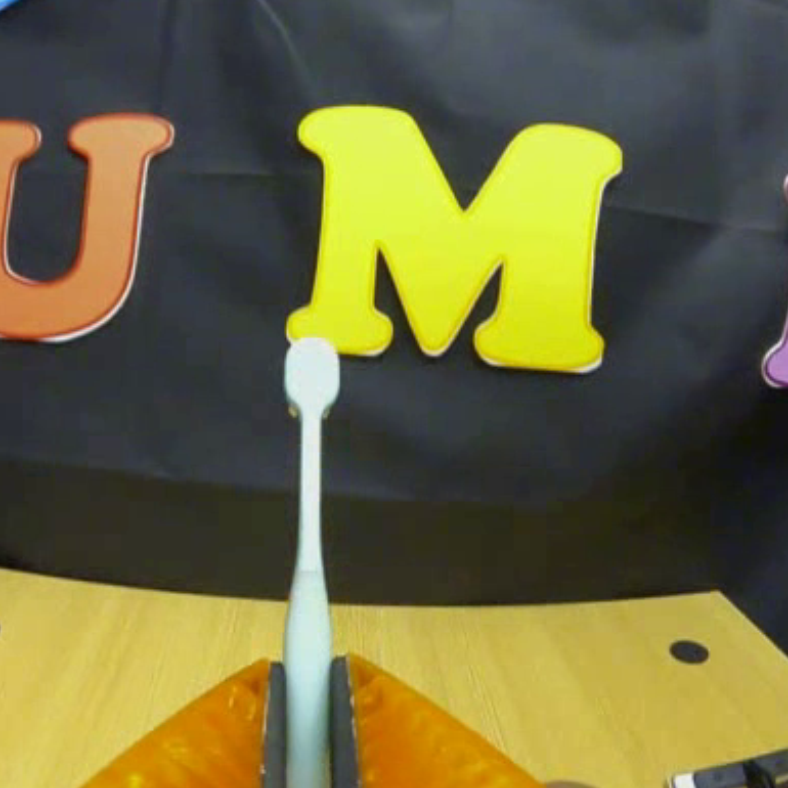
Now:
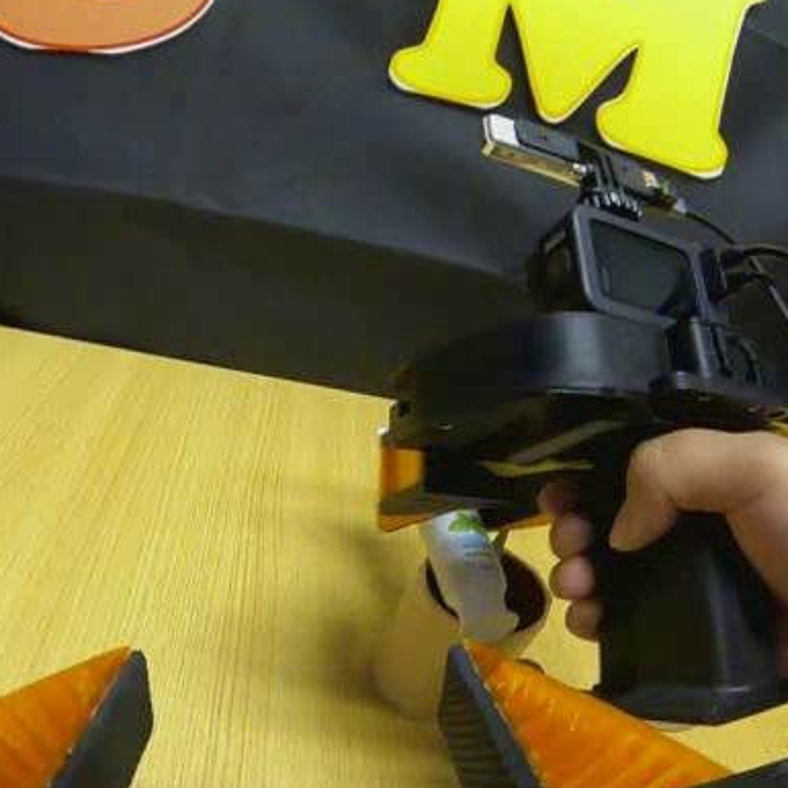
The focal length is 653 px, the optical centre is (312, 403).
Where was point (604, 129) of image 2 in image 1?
[483, 351]
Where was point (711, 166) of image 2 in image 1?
[589, 360]
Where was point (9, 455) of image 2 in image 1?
[24, 679]
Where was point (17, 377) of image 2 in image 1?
[24, 616]
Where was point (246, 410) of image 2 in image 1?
[214, 629]
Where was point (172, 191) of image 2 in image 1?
[126, 455]
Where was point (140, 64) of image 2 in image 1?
[82, 348]
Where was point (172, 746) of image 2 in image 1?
out of view
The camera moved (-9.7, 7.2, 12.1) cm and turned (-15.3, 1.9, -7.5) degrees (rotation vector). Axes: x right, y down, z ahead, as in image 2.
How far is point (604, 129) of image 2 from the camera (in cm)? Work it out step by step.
Same point in image 1: (483, 351)
Lens distortion: too large to triangulate
Depth by eye ≈ 52.5 cm
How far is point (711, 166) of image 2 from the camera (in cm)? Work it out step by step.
Same point in image 1: (589, 360)
Lens distortion: too large to triangulate
Depth by eye ≈ 52.9 cm
